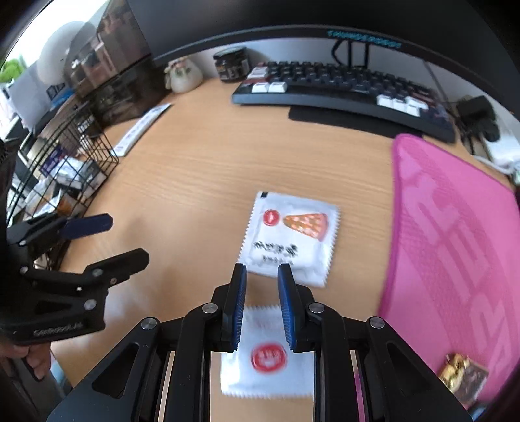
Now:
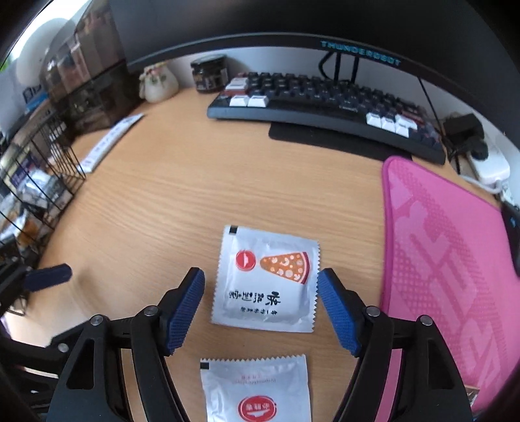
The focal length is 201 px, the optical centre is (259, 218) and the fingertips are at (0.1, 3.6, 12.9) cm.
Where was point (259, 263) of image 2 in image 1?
[282, 220]
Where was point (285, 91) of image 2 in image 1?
[302, 77]
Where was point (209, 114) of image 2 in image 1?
[233, 100]
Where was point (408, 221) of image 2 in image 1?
[416, 191]
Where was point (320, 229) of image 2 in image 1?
[335, 194]
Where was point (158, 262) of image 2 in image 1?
[191, 224]
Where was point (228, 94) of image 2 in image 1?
[250, 82]
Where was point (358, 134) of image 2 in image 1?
[371, 114]
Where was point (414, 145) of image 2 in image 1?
[425, 124]
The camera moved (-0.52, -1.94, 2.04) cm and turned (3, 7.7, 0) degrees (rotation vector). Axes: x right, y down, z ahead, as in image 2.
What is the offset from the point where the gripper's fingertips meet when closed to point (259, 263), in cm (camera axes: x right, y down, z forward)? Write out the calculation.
Same point in image 1: (282, 220)
Lens distortion: small
With the camera's turn undone = (282, 220) rotated by (-3, -7.7, 0) degrees = (255, 231)
Shift in y = 231 - 263 = -32 px
Pixels from centre = 231 - 218 = 13 px
Depth = (focal length * move down - pixels from centre * move ahead) / shift = (201 * (-1.94) - 13 * 2.04) / (-32) = (-389.94 - 26.52) / (-32) = -416.46 / (-32) = 13.0 cm
Right of the camera = (x - centre x) * depth / focal length = (259 - 259) * 13.0 / 201 = 0.0 cm
Down from the camera = (y - centre y) * depth / focal length = (263 - 218) * 13.0 / 201 = 2.9 cm
From the fingertips = (right, down, depth) - fingertips = (0.0, 2.9, 13.0) - (0.1, 3.6, 12.9) = (-0.1, -0.7, 0.1) cm
If I closed now, would that point be between the fingertips? yes
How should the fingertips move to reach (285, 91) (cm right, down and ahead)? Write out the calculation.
Same point in image 1: (302, 77)
Lens distortion: too large to triangulate
Depth ~ 21.5 cm
Right of the camera ~ 3.3 cm
Down from the camera ~ -16.1 cm
From the fingertips = (right, down, depth) - fingertips = (3.3, -16.1, 21.5) - (0.1, 3.6, 12.9) = (3.2, -19.7, 8.6) cm
If I closed now, would that point be between the fingertips? no
